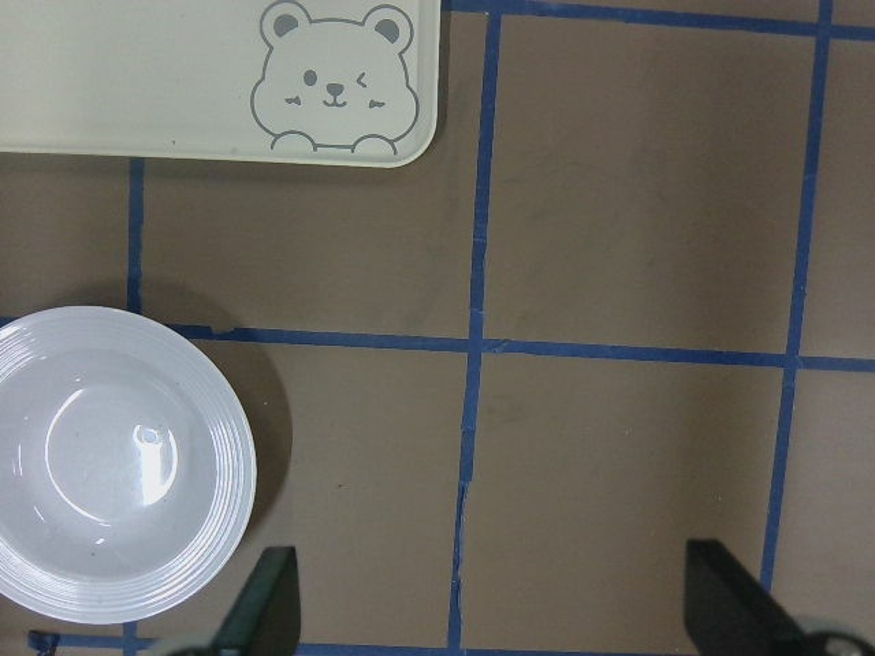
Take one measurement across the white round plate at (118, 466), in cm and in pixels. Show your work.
True size ~ 21.8 cm
Edge pixels: (128, 313), (128, 621)
Apparent size = 621 - 313 = 308 px
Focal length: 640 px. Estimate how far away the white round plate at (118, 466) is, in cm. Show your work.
Distance = focal length * true size / apparent size = 640 * 21.8 / 308 = 45.3 cm
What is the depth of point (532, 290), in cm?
46.2
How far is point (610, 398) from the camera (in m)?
0.472
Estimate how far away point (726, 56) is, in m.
0.449
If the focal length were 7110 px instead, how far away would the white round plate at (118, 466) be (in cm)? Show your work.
Distance = focal length * true size / apparent size = 7110 * 21.8 / 308 = 503.2 cm
